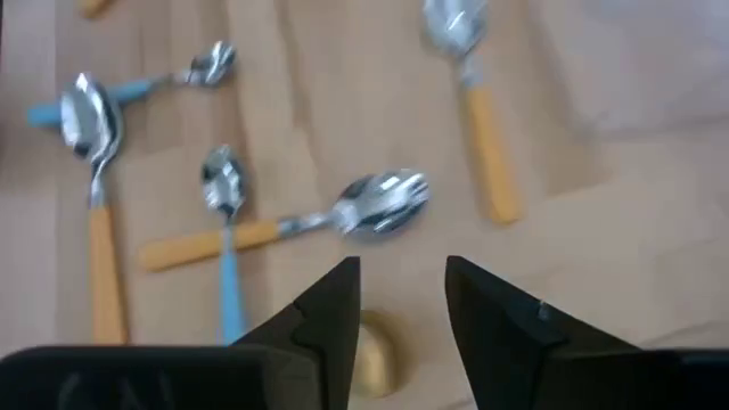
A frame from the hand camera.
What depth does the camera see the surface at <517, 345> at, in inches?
2.6 inches
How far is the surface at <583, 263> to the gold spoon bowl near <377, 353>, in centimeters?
13.9 centimeters
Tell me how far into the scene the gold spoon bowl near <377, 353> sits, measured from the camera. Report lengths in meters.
0.210 meters
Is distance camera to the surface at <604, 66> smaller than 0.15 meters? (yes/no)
no
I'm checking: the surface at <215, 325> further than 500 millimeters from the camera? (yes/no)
no
